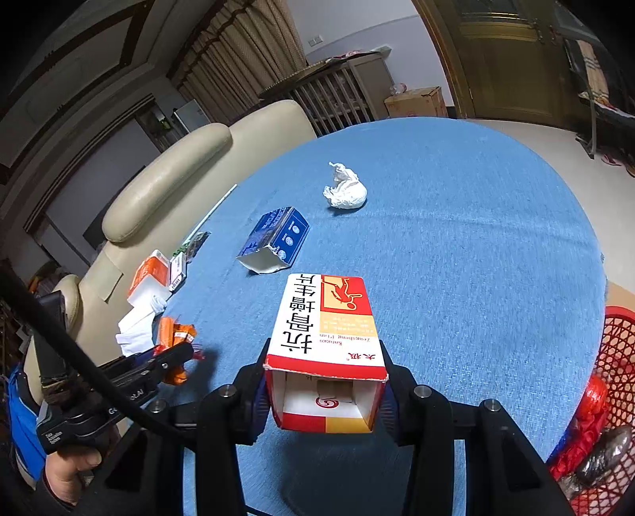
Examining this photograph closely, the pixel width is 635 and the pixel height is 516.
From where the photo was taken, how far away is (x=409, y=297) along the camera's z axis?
20.0 centimetres

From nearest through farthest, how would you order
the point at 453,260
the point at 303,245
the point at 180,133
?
the point at 453,260, the point at 303,245, the point at 180,133

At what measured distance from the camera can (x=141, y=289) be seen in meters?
0.39

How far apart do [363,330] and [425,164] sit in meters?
0.33

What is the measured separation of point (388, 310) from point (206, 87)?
4.52 metres

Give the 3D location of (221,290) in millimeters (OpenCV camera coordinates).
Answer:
(-150, 16, 346)

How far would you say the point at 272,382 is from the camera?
8.3cm

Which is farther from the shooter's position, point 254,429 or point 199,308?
point 199,308

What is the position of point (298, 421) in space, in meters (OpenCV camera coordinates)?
(-0.009, 0.058, 0.088)

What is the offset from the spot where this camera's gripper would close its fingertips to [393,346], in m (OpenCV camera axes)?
(0.055, 0.015, 0.051)

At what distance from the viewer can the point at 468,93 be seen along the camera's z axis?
1.44m

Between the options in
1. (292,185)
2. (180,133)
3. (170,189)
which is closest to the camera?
(292,185)

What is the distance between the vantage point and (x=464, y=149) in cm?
30.4

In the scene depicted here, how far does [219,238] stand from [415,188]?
397mm

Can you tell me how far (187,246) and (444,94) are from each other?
8.096 ft

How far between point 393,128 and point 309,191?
0.925 feet

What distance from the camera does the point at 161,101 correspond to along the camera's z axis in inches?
111.24

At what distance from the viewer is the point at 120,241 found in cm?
52.0

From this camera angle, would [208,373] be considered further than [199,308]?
No

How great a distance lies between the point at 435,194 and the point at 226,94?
4072 millimetres

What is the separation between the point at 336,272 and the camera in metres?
0.26

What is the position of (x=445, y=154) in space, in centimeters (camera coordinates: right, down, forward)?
(19.8, -20.1, 31.8)

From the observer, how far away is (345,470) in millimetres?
132

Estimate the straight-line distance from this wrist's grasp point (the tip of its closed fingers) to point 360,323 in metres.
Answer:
0.04

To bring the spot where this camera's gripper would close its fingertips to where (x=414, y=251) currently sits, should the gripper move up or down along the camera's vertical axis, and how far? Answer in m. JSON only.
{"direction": "up", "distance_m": 0.064}

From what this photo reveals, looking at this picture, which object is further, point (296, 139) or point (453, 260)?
point (296, 139)

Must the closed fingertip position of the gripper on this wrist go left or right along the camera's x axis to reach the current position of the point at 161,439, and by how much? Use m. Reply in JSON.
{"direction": "left", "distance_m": 0.049}
